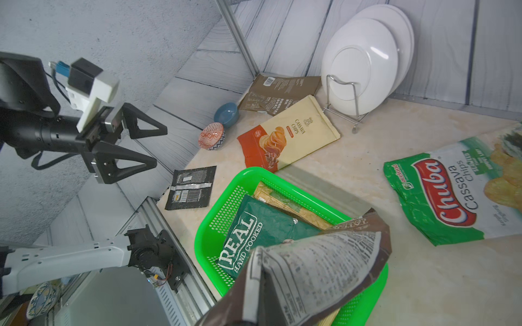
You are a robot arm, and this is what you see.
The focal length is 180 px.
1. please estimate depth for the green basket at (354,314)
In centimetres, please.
About 28.2 centimetres.
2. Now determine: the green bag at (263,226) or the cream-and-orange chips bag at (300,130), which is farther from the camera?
The cream-and-orange chips bag.
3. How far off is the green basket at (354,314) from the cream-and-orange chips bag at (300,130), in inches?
About 17.1 inches.
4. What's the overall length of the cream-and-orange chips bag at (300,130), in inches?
About 11.2 inches.
